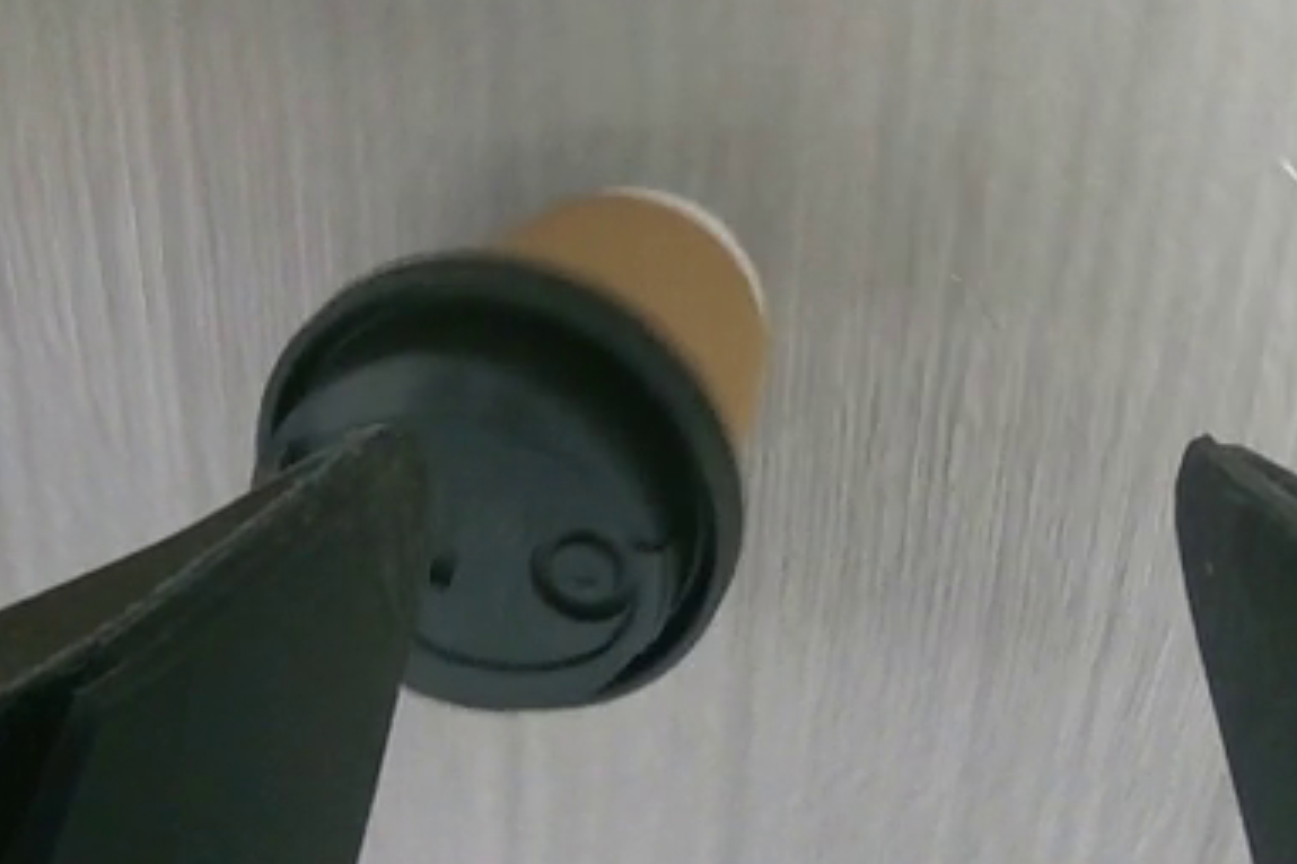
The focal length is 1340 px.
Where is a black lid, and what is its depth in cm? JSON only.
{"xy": [577, 455], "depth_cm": 21.1}
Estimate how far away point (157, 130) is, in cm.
32.0
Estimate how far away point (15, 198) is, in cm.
33.5
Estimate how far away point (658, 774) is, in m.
0.37
